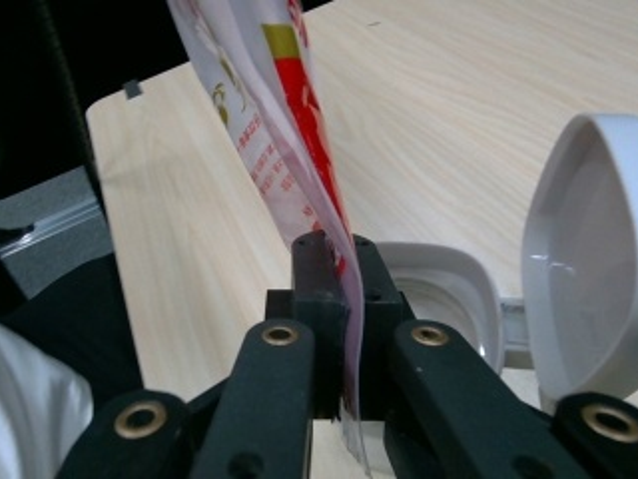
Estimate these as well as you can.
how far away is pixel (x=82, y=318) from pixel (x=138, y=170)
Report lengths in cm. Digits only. 15.9
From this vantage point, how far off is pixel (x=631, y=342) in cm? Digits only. 9.8
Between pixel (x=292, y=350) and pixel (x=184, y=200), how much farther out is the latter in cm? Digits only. 32.9
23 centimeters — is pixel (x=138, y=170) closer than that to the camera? No
